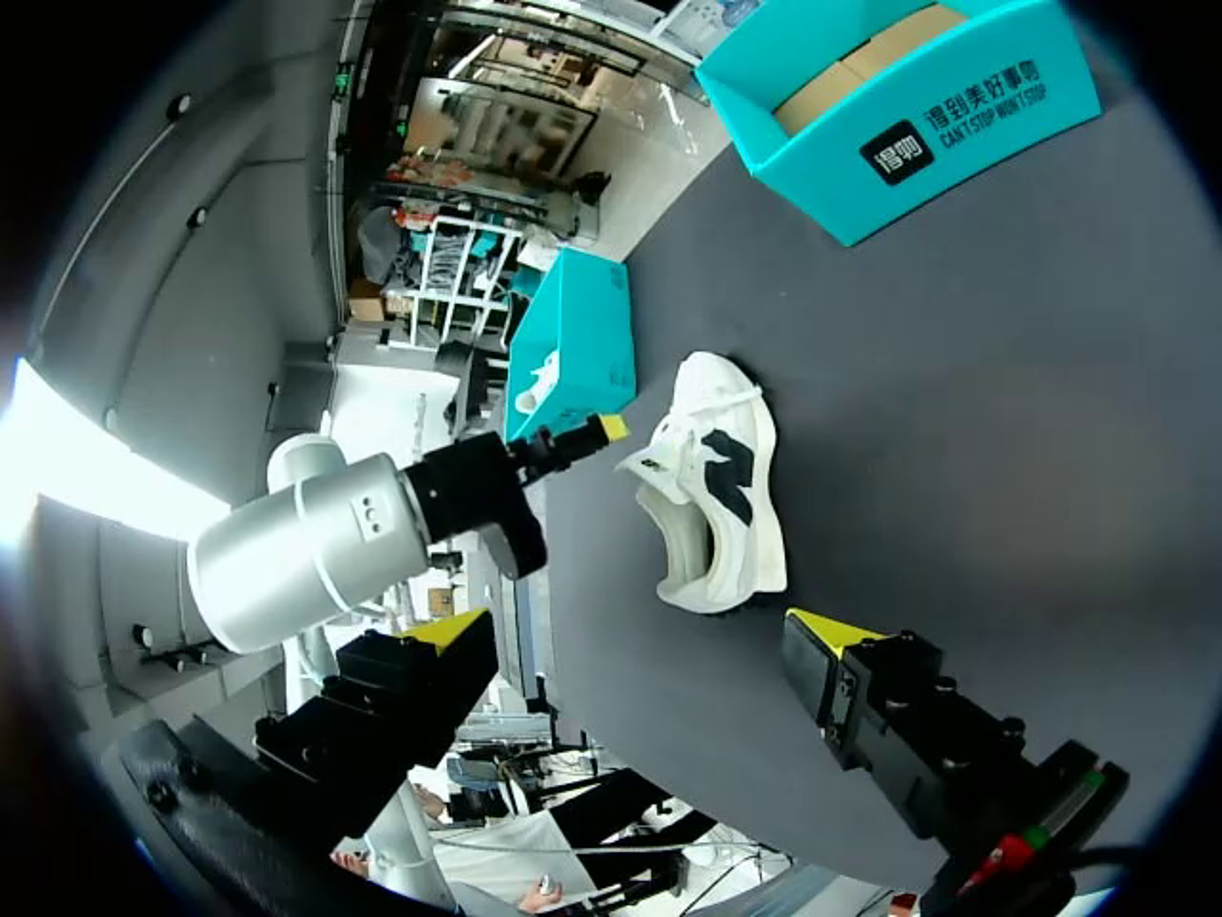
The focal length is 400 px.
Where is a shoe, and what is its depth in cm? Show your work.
Position in the image: (701, 469)
Edge pixels: (640, 503), (770, 463)
Apparent size = √((770 − 640)² + (503 − 463)²) = 136 px
Actual size ≈ 13.8 cm
Distance = focal length × actual size / apparent size = 400 × 13.8 / 136 = 40.6 cm
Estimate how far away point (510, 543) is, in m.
0.277
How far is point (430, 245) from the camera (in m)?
2.796
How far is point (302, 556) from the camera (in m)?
0.177
